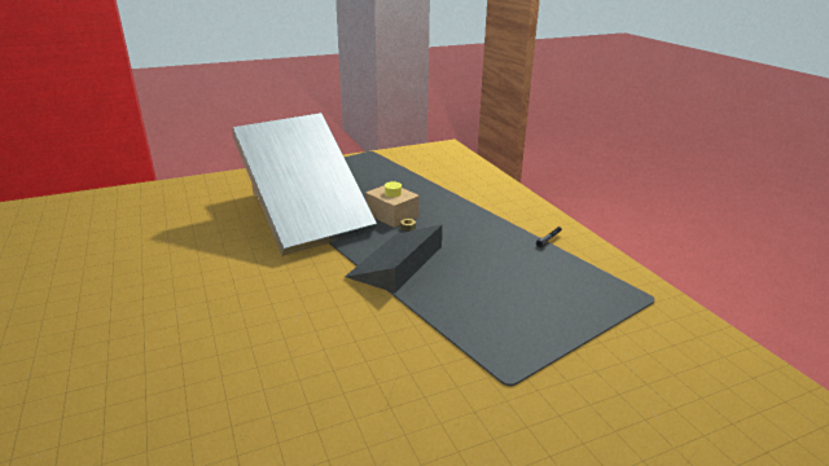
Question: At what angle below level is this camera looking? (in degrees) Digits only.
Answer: 28

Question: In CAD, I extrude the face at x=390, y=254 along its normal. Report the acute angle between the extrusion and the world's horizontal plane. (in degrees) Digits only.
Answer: 64

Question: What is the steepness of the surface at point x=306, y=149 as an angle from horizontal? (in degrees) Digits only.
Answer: 34

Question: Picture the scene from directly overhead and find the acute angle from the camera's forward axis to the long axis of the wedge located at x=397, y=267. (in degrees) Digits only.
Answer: 28

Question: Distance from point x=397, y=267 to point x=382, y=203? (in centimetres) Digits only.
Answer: 18.0

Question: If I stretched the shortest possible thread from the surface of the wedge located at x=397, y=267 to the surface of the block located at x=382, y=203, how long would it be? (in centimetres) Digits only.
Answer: 2.1

